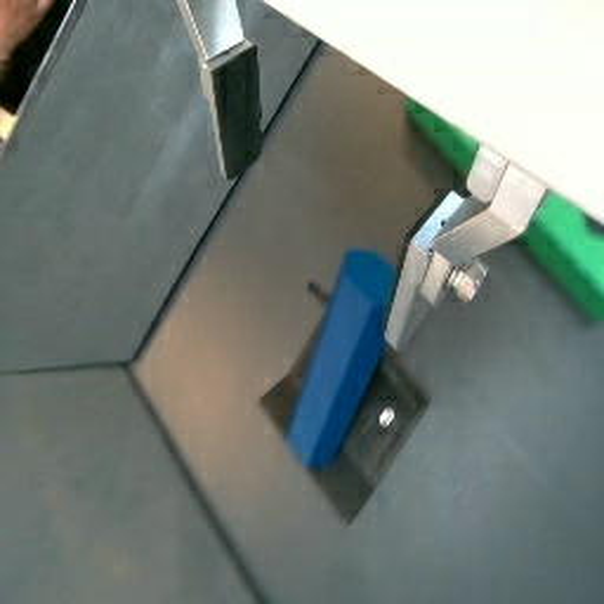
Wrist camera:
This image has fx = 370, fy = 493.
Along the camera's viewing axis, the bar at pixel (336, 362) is 274 millimeters out.
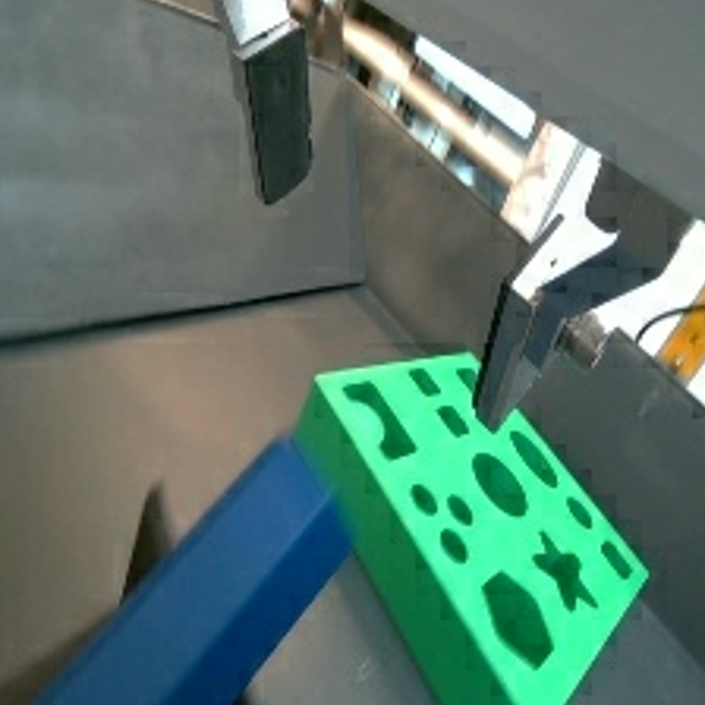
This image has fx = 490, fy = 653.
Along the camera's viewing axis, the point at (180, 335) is 415 millimeters out.
